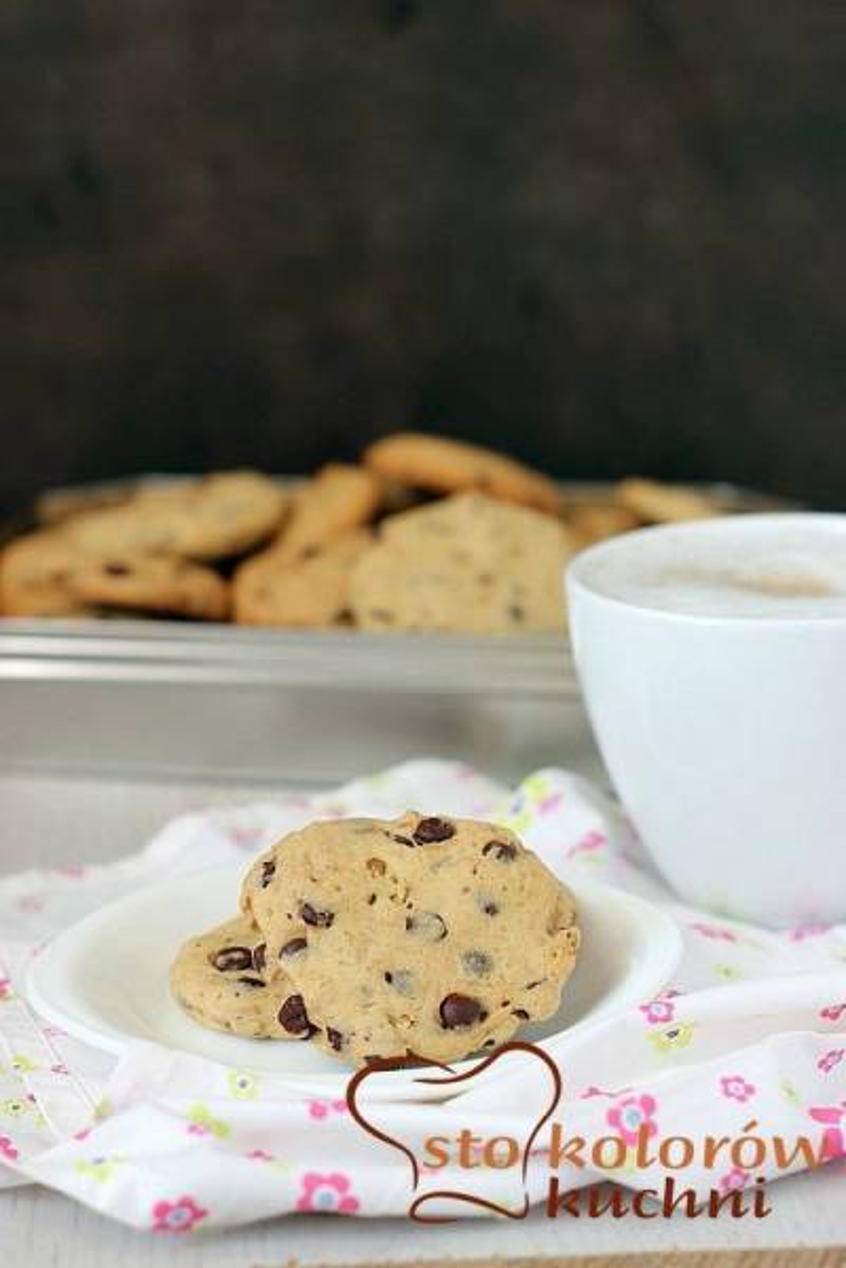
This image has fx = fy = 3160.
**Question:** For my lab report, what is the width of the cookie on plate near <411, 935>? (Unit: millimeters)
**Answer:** Approximately 73 millimeters

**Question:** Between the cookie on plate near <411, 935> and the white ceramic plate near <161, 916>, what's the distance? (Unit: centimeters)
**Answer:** Approximately 8.9 centimeters

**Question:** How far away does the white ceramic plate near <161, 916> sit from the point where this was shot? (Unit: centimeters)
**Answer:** Approximately 76.4 centimeters

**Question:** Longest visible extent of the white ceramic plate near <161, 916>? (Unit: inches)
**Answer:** Approximately 5.8 inches

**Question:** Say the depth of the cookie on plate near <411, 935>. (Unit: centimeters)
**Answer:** Approximately 69.9 centimeters

